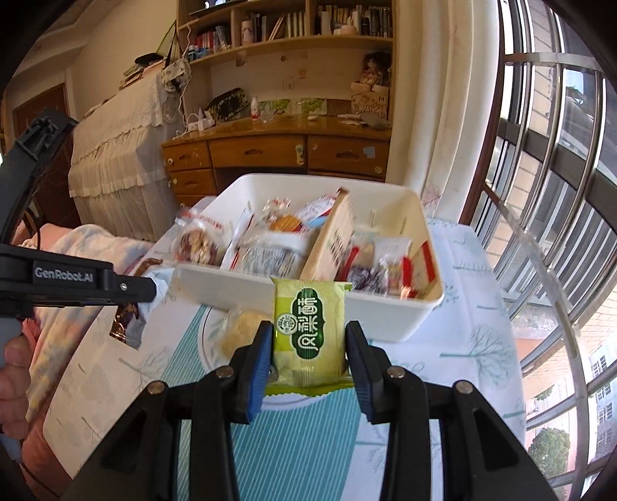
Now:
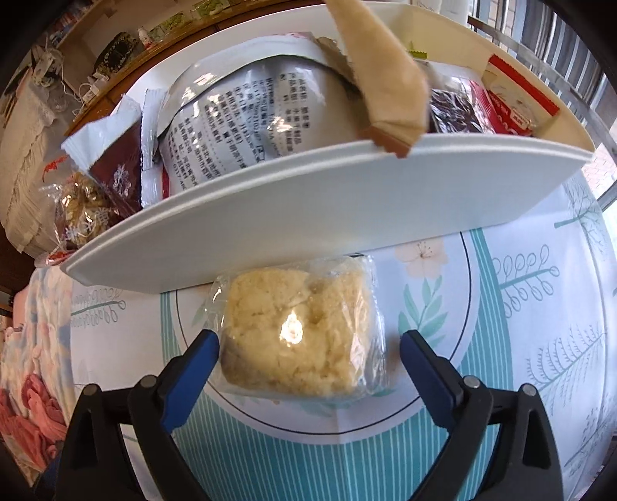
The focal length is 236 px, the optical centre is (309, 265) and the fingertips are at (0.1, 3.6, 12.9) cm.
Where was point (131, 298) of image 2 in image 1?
[183, 297]
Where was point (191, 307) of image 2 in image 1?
[215, 317]
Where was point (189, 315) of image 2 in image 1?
[212, 321]
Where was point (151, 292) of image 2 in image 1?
[198, 301]
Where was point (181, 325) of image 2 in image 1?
[205, 324]
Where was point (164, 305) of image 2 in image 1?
[201, 311]
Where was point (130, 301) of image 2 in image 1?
[182, 298]
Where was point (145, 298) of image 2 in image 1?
[191, 302]
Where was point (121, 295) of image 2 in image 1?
[178, 292]
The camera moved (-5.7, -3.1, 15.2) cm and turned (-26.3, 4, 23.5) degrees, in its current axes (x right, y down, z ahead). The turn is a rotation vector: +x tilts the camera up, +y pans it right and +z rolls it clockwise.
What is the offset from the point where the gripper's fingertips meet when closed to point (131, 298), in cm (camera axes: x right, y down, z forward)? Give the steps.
Same point in image 1: (183, 297)
Lens distortion: too large to triangulate
Depth ~ 15.2 cm
Right of the camera ~ -14.6 cm
Down from the camera ~ 2.7 cm
Offset = (right, down, depth) - fingertips = (-14.6, 2.7, 15.2) - (0.1, 3.6, 12.9) = (-14.7, -0.9, 2.3) cm
Would closing now pinch that exact spot? no
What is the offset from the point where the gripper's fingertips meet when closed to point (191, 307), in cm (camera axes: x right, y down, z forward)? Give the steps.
Same point in image 1: (215, 317)
Lens distortion: too large to triangulate
Depth ~ 13.6 cm
Right of the camera ~ -7.6 cm
Down from the camera ~ 2.7 cm
Offset = (right, down, depth) - fingertips = (-7.6, 2.7, 13.6) - (0.1, 3.6, 12.9) = (-7.7, -0.9, 0.7) cm
Would closing now pinch that exact spot? no
